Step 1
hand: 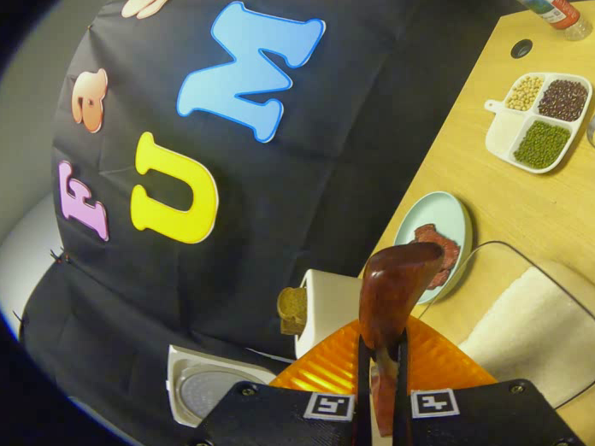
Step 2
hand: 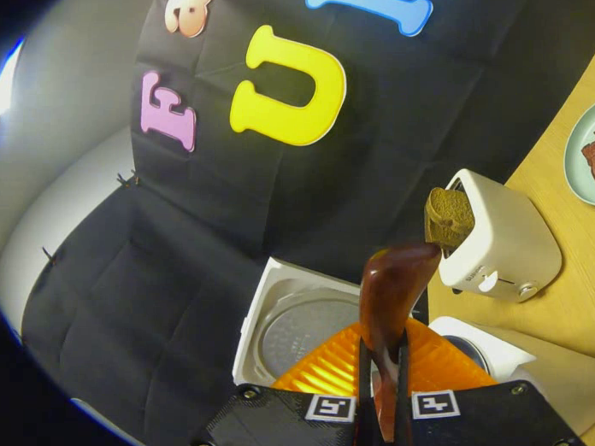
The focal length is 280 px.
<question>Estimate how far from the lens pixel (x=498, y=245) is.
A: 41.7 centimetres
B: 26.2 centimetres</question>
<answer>B</answer>
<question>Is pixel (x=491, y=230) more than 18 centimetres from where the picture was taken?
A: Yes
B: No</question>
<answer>A</answer>
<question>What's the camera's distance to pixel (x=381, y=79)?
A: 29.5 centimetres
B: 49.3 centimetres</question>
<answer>B</answer>
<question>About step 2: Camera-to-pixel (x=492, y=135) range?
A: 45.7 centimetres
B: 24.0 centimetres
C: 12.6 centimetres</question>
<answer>A</answer>
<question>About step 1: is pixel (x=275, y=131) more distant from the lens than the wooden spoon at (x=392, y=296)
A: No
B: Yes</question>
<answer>B</answer>
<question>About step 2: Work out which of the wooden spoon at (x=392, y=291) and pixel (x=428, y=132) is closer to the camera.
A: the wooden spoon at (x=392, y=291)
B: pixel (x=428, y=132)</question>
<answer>A</answer>
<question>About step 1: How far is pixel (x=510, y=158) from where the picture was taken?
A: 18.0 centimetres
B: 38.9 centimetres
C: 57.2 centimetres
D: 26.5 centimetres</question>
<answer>D</answer>
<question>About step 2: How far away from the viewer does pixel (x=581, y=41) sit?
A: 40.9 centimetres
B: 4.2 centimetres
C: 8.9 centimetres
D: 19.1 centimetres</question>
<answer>D</answer>
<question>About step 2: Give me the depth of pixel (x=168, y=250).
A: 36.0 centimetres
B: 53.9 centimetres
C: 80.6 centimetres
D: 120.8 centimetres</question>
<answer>D</answer>
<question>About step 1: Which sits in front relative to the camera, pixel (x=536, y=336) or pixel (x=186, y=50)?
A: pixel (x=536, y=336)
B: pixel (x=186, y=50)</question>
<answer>A</answer>
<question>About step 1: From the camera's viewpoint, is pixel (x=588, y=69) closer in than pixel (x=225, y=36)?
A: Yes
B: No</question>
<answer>A</answer>
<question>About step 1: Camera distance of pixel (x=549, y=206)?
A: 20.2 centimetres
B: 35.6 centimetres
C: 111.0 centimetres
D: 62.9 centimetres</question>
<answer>A</answer>
